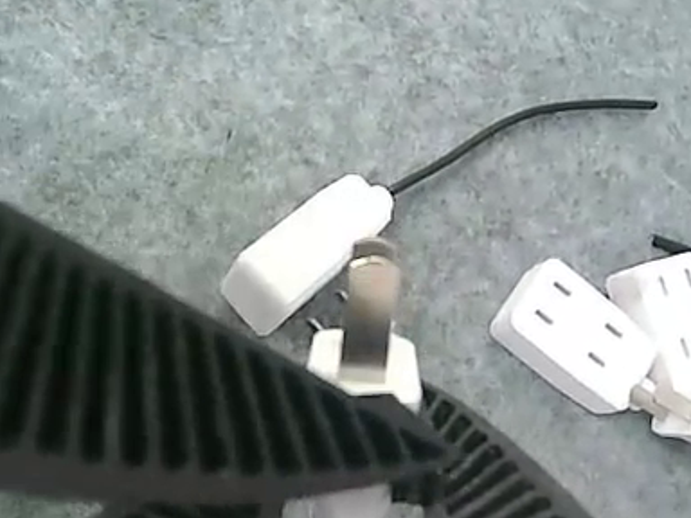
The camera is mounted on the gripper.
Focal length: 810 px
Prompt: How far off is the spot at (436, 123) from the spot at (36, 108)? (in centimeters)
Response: 12.7 cm.

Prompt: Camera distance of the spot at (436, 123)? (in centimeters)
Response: 28.3 cm.

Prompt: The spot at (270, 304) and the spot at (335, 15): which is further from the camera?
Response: The spot at (335, 15).

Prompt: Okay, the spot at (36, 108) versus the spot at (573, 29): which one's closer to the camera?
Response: The spot at (36, 108).

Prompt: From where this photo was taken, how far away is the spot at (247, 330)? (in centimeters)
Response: 24.3 cm.

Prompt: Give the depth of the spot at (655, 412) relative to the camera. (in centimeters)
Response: 25.0 cm.

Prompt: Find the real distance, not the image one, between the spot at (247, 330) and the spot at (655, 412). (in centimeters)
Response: 13.0 cm.

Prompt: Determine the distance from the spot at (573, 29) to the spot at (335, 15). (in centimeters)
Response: 9.8 cm.

